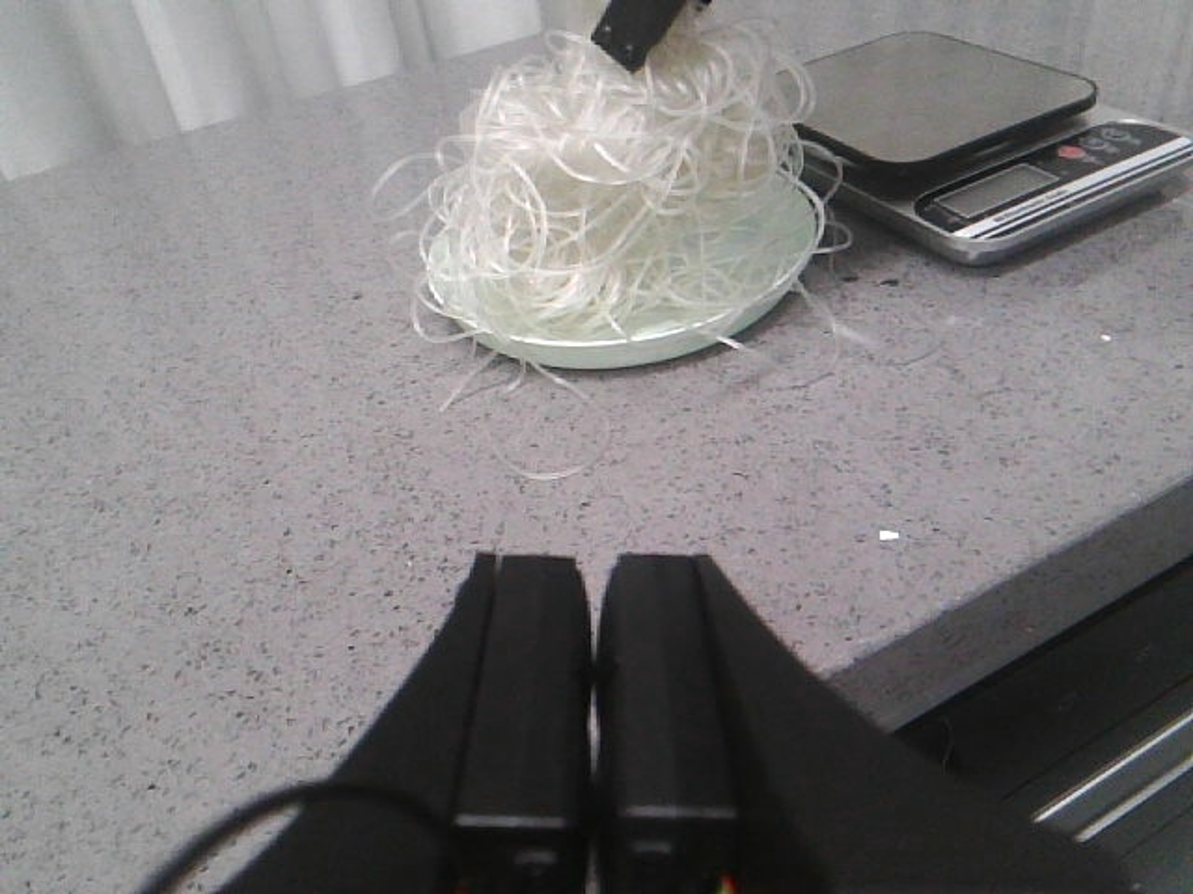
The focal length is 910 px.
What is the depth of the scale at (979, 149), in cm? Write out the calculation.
True size ≈ 15.3 cm
Opposite edges: (817, 105), (1124, 202)
Size in pixels = sqrt((1124 - 817)^2 + (202 - 105)^2) = 322 px
Distance = focal length * true size / size in pixels = 910 * 15.3 / 322 = 43.2 cm
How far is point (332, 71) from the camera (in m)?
0.75
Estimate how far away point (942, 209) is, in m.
0.41
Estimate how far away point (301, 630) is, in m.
0.30
